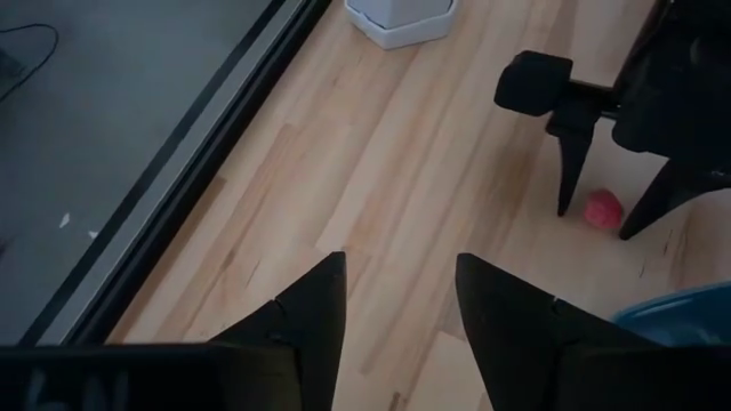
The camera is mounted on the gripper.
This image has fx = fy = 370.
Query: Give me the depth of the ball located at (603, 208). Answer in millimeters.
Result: 264 mm.
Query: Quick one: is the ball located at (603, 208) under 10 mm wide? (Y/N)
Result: N
